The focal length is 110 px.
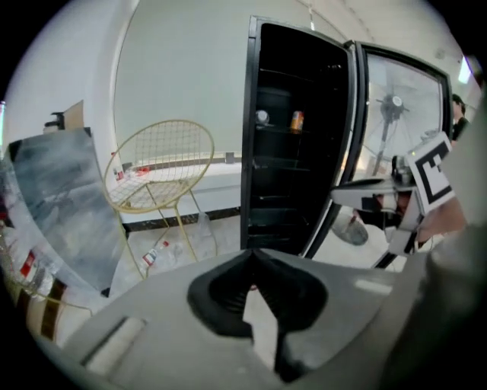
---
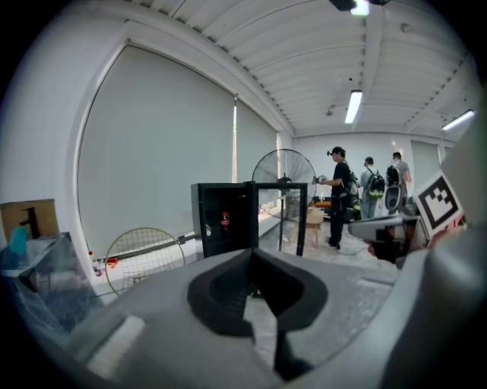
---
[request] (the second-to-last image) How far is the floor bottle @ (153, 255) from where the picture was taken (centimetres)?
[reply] 51.7
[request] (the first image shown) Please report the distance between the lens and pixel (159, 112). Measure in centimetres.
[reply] 59.8
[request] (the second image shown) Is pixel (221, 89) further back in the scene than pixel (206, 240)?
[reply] Yep.
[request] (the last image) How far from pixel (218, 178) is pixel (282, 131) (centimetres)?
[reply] 266.8
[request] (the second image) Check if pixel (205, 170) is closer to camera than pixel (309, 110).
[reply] Yep.
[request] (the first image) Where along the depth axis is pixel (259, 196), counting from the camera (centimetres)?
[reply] 74.3
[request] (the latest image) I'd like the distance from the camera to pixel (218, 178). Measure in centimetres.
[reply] 153.6
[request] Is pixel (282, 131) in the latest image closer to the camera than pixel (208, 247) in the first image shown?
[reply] Nope.
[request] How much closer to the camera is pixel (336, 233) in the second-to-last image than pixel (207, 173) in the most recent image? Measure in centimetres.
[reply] 61.8
